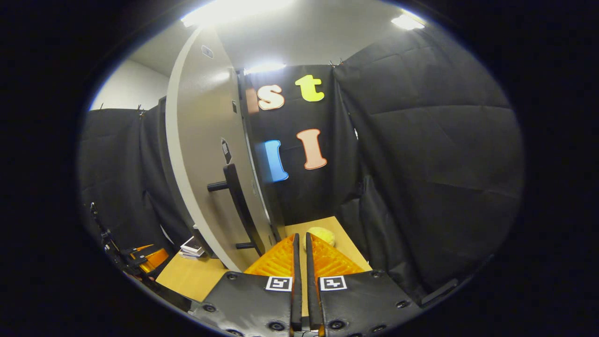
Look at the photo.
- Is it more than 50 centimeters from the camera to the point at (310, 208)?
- Yes
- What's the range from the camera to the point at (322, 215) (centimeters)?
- 103.8 centimeters
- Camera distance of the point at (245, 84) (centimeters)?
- 34.2 centimeters
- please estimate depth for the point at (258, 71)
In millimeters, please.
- 779 millimeters
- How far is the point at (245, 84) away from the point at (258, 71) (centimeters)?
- 67.6 centimeters
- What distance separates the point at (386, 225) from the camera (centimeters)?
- 74.3 centimeters
